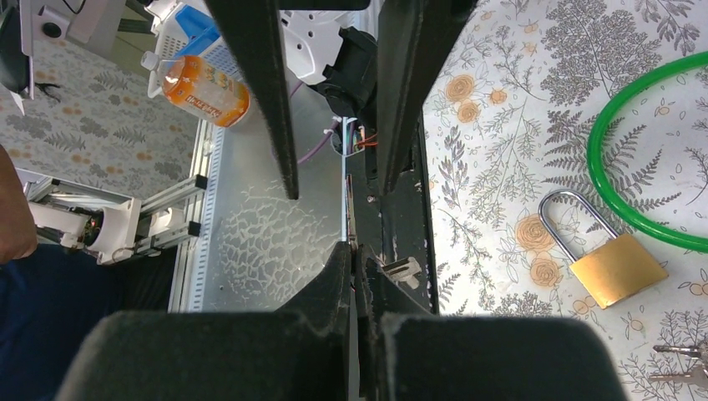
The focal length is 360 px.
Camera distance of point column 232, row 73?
85.6 cm

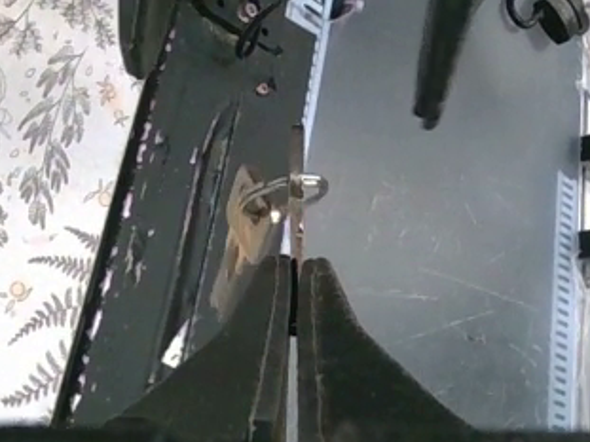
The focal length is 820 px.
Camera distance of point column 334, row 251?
59.5 cm

